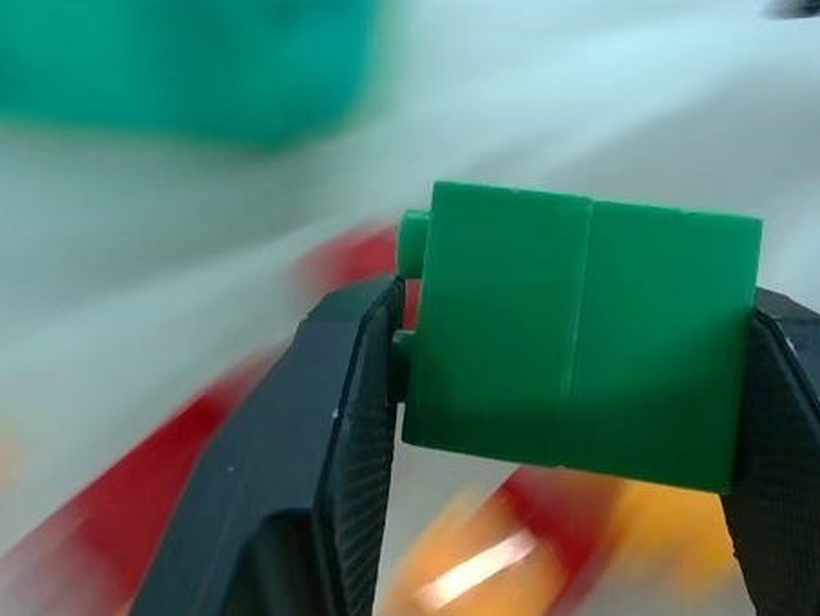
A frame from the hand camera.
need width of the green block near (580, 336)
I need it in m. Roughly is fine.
0.04 m
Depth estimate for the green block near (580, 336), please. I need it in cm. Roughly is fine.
9 cm
